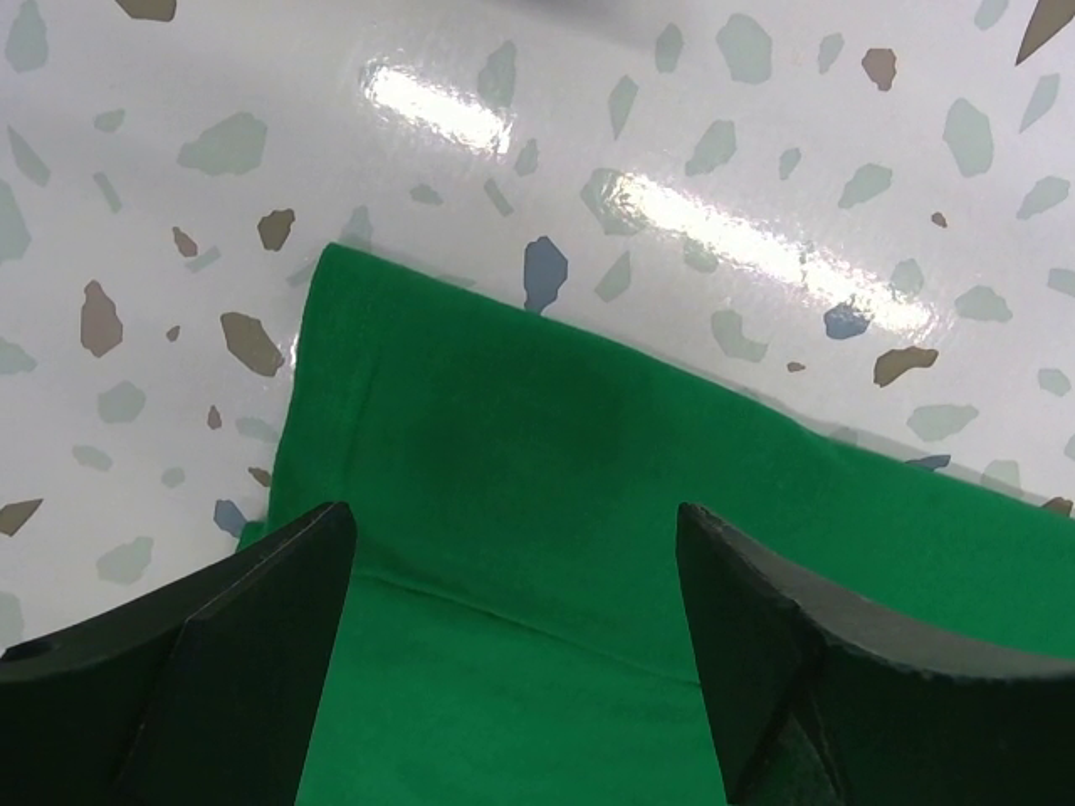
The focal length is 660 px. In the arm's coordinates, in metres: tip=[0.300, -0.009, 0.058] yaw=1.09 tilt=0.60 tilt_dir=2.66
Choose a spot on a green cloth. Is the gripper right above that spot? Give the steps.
Green cloth: at (513, 457)
Spot straight below the gripper: (518, 455)
Gap right in the image ≈ -0.001 m
Gap up in the image ≈ 0.000 m
Image right, in the arm's axes = (cos(yaw), sin(yaw)) = (cos(1.09), sin(1.09)) = (0.462, 0.887)
Image up, in the arm's axes = (-sin(yaw), cos(yaw)) = (-0.887, 0.462)
Move = gap right × image right + gap up × image up = -0.001 × (0.462, 0.887) + 0.000 × (-0.887, 0.462) = (0.000, -0.001) m
Target = tip + move = (0.300, -0.009) + (0.000, -0.001) = (0.300, -0.010) m
Length of the move = √(0.000² + (-0.001)²) = 0.001 m
Lined up (within 0.02 m)? 0.001 < 0.02, so yes
